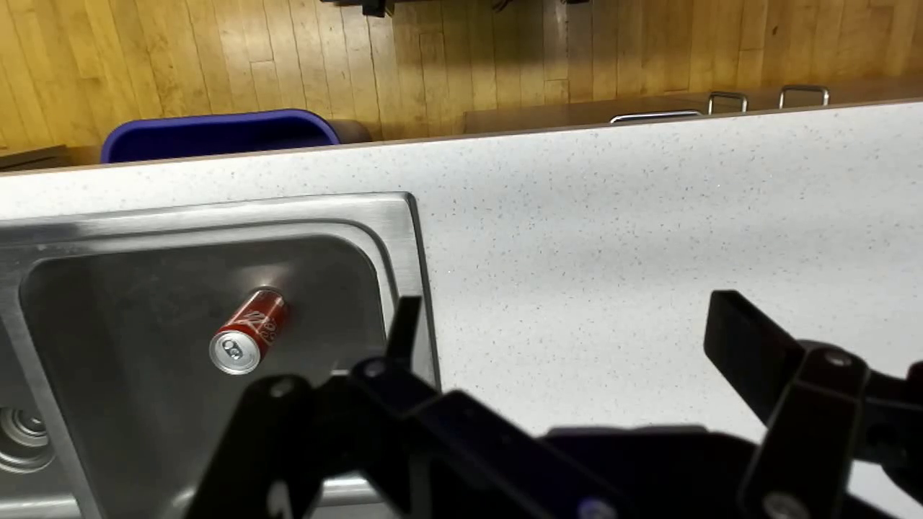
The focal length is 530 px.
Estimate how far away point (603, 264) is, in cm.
51.2
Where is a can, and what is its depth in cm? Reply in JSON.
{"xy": [252, 328], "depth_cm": 57.2}
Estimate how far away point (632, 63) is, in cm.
122.9
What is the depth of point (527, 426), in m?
0.581
